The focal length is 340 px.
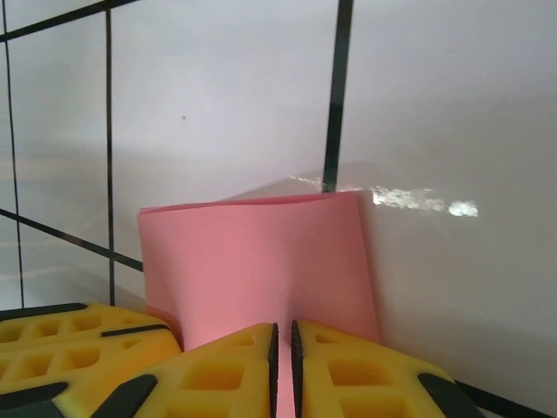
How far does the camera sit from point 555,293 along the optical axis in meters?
0.063

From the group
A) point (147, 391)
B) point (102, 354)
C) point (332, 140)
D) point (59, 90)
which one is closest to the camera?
point (147, 391)

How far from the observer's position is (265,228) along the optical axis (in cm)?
9.7

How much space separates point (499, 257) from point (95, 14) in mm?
162

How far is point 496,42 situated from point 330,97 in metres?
0.035

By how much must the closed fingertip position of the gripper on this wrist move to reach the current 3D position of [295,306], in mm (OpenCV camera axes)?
(3, -9, 1)

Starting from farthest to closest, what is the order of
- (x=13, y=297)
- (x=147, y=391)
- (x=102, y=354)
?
(x=13, y=297), (x=102, y=354), (x=147, y=391)

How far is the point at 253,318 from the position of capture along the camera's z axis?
103 mm

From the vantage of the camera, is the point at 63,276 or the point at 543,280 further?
the point at 63,276

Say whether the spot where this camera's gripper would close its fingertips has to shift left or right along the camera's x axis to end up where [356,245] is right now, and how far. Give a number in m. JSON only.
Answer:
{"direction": "right", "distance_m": 0.017}

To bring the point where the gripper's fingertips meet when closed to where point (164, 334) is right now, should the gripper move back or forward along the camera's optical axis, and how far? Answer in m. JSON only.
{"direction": "forward", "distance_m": 0.027}

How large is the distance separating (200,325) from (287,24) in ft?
0.318

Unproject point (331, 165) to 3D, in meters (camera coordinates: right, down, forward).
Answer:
(0.013, -0.012, 0.086)

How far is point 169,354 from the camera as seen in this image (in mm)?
119

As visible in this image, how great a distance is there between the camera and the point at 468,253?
71 mm

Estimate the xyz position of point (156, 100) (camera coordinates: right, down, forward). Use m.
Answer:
(-0.043, -0.040, 0.121)

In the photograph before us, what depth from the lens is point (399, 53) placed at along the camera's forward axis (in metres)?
0.074

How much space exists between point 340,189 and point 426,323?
36 mm

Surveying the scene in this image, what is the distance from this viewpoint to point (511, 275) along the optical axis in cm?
6.7

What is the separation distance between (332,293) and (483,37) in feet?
0.209

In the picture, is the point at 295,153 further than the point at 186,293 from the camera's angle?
No

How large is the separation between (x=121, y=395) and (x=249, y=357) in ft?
0.079

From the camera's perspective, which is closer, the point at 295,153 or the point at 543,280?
the point at 543,280

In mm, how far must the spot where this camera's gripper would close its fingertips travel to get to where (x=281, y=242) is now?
26

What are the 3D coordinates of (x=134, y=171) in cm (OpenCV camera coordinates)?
(-5.5, -1.6, 13.2)

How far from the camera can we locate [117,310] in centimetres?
13.2

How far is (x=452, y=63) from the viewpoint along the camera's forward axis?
0.069 metres
